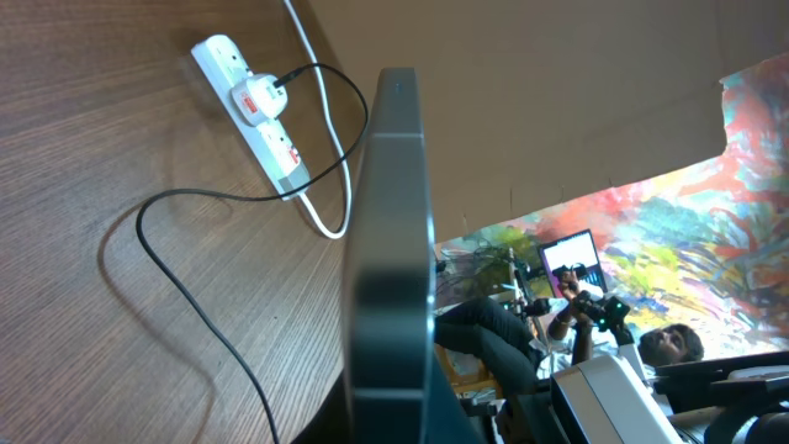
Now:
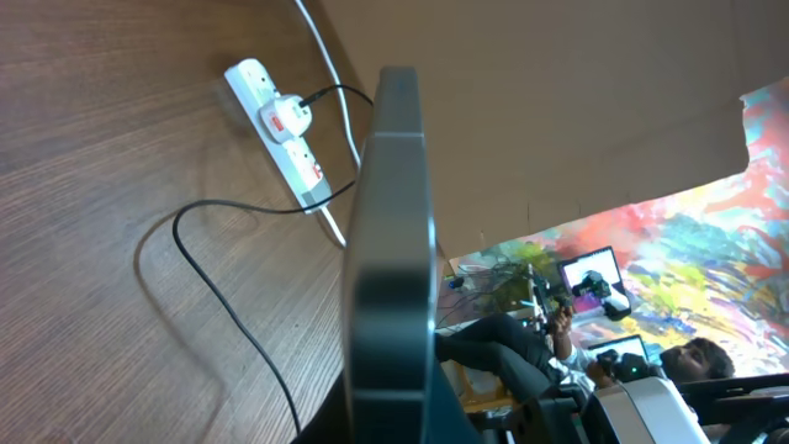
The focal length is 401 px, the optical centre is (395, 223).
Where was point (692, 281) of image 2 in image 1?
[665, 262]
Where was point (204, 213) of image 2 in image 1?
[172, 202]
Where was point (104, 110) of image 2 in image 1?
[51, 87]
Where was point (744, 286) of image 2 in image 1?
[713, 266]
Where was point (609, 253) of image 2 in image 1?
[587, 236]
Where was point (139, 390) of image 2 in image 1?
[102, 394]
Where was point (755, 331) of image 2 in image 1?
[723, 308]
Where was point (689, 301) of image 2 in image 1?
[663, 281]
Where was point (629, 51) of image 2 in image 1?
[612, 32]
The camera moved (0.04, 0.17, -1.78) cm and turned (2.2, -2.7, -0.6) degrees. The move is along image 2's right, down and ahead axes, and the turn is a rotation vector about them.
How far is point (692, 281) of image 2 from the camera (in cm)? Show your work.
Same point in image 1: (665, 262)
Lens distortion: small
With the camera's turn undone = (665, 262) rotated by (-2.2, 2.7, 0.6) degrees = (694, 282)
Shift in x = 694 − 692 = 2 px, too small to triangulate
Depth ≈ 246.7 cm
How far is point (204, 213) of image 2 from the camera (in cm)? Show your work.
Same point in image 1: (172, 202)
Lens distortion: small
With the camera's turn undone = (172, 202) rotated by (-2.2, 2.7, 0.6) degrees = (197, 216)
Shift in x = 197 − 204 = -7 px, too small to triangulate
Depth ≈ 38.9 cm
